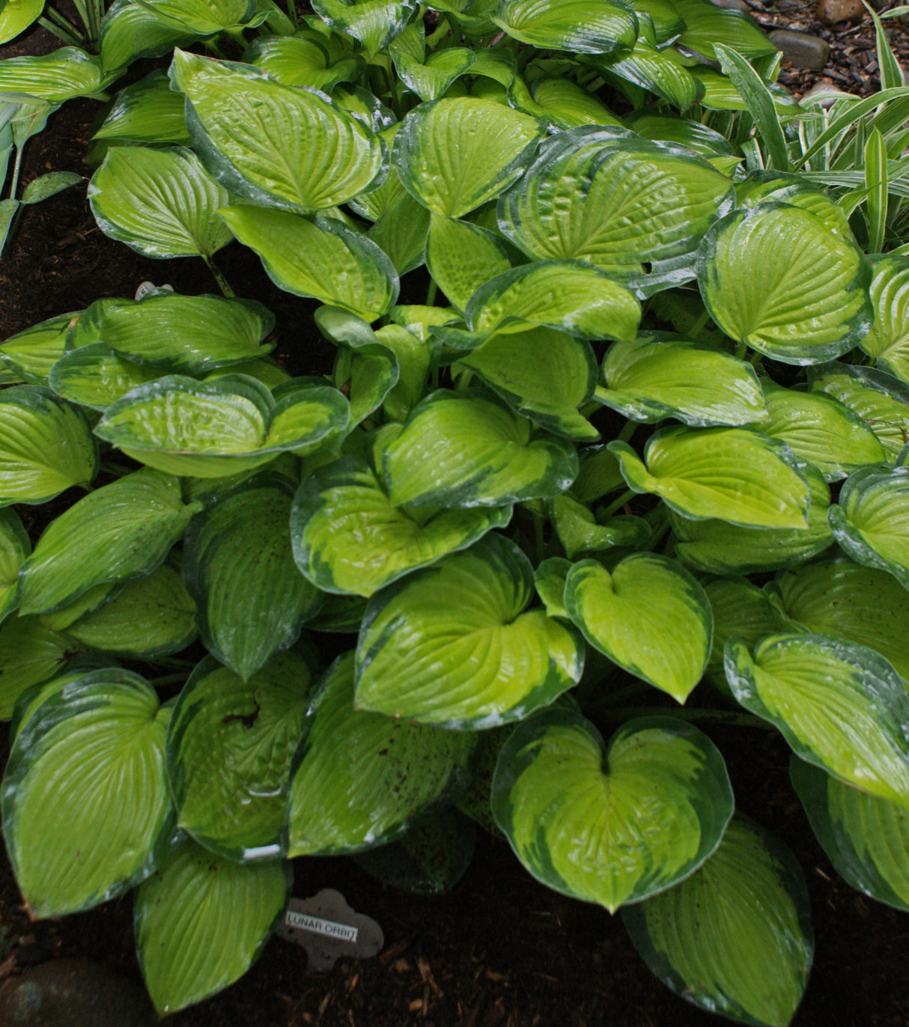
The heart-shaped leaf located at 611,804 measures 15.6 cm across.
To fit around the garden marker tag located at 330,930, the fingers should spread 7.9 cm.
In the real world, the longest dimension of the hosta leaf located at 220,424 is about 16.9 cm.
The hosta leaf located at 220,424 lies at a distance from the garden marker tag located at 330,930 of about 39.3 cm.
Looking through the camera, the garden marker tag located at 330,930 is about 70.7 cm away.
